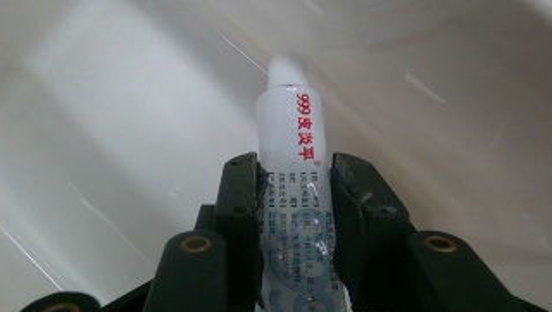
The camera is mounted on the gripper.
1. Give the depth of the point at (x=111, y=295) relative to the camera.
18 cm.
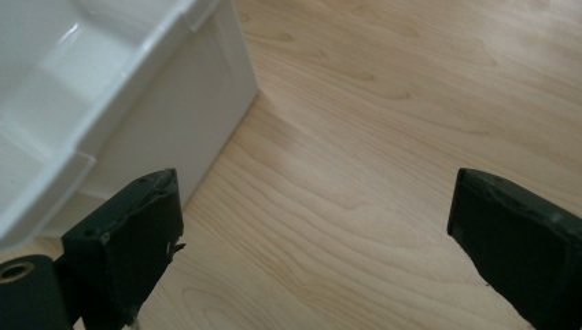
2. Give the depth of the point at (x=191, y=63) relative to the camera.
16 cm.
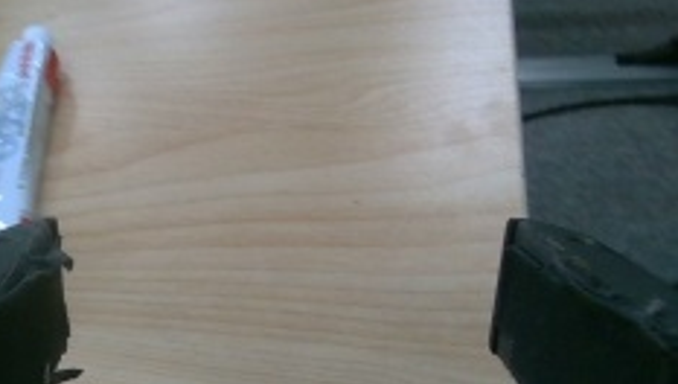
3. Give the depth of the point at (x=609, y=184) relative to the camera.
118 cm.
